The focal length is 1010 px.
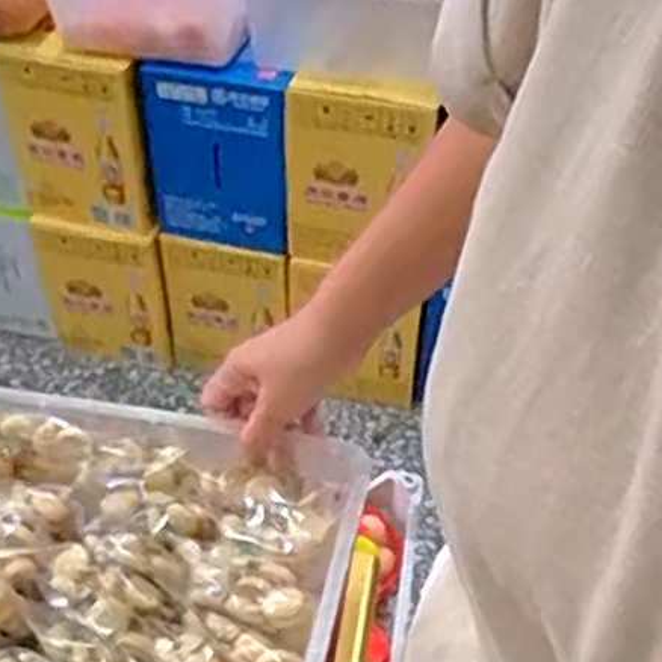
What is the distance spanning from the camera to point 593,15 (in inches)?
9.05

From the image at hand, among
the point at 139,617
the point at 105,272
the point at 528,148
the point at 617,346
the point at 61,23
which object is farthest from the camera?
the point at 105,272

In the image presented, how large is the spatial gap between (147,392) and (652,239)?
1.83m

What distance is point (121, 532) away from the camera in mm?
622

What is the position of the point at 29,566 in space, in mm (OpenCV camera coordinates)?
(-182, 142, 594)

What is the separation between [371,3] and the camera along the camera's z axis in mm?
1643

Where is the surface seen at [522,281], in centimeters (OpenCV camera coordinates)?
(4.6, -1.1, 24.8)

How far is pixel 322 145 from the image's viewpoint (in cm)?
158.1

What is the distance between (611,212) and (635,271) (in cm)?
1.3

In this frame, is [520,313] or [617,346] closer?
[617,346]

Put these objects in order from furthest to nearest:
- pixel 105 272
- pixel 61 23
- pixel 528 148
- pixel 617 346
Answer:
pixel 105 272, pixel 61 23, pixel 528 148, pixel 617 346

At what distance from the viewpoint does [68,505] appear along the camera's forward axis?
2.066ft

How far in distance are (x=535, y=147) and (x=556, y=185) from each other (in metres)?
0.01

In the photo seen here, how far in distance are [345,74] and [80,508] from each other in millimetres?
1097

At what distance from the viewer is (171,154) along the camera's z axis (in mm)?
1687

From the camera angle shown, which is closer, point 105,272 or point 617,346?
point 617,346

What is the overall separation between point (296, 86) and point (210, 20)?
0.616 ft

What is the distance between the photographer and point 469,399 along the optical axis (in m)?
0.26

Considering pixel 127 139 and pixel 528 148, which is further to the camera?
pixel 127 139

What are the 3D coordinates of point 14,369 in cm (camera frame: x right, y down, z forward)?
(-62.8, 8.0, 200.3)

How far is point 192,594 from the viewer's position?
0.58m

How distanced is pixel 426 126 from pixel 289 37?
0.935 feet

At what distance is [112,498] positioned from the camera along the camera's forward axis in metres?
0.63
